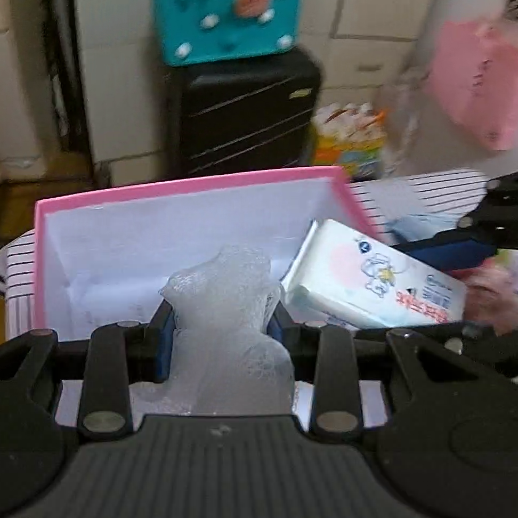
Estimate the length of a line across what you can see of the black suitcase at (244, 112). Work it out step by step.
Physical size ≈ 35.1 cm
Endpoints: (168, 120), (315, 105)
Size in pixels = sqrt((315 - 168)^2 + (120 - 105)^2) = 148 px
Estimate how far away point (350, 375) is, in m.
0.077
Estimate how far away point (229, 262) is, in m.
0.147
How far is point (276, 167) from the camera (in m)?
1.037
